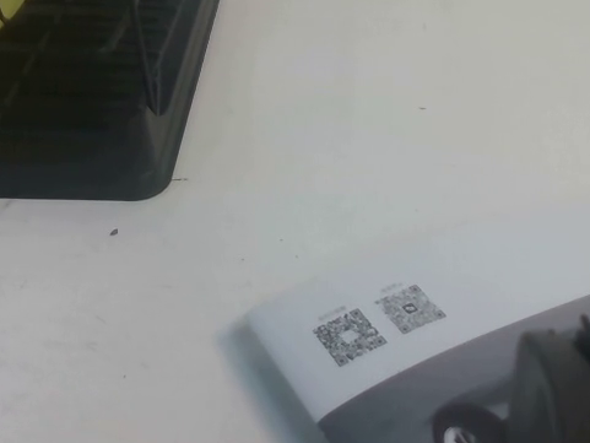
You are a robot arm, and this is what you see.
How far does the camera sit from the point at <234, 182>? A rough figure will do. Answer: 37 cm, roughly.
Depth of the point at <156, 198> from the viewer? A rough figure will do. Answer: 36 cm, roughly.
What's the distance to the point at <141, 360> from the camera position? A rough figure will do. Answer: I'd say 28 cm.
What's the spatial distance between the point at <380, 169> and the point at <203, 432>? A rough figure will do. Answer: That's roughly 17 cm.
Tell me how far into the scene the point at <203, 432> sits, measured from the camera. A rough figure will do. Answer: Somewhere near 25 cm.
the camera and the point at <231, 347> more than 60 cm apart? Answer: no
